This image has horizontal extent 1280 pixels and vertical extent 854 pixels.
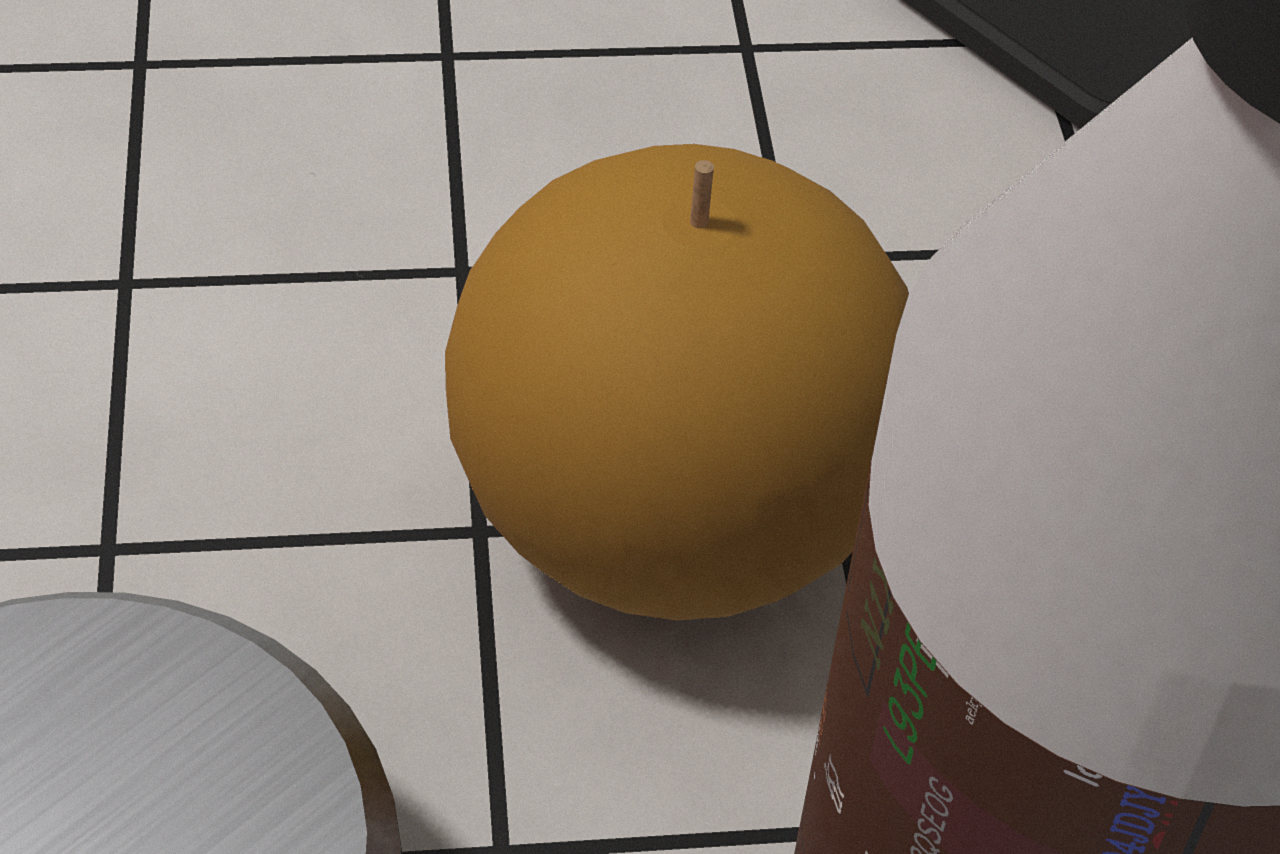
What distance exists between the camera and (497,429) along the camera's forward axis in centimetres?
31.0

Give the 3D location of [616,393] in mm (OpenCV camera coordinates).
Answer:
(-3, -4, 299)

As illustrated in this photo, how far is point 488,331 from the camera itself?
31.2cm

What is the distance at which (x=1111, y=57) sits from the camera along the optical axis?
423 mm

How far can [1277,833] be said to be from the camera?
0.664ft

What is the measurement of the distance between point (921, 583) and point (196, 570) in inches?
6.64

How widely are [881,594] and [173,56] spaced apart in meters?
0.250

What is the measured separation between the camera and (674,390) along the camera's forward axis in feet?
0.977

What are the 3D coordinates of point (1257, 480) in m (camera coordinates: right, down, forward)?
(0.049, 0.004, 0.179)

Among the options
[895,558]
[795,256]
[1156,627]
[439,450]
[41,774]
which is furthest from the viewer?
[439,450]

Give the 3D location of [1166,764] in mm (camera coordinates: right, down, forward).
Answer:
(46, 29, 196)

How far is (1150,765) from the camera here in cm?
19.7

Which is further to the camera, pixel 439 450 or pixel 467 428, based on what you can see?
pixel 439 450

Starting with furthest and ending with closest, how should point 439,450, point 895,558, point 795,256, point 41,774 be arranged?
point 439,450, point 795,256, point 41,774, point 895,558

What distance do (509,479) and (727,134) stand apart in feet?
0.413

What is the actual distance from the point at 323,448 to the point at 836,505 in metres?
0.094

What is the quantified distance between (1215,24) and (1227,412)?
3.1 centimetres

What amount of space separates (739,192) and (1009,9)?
139 mm

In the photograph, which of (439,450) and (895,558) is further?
(439,450)

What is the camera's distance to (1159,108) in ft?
0.595

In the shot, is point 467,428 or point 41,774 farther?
point 467,428

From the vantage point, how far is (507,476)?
0.311 meters

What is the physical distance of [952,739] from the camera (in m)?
0.211
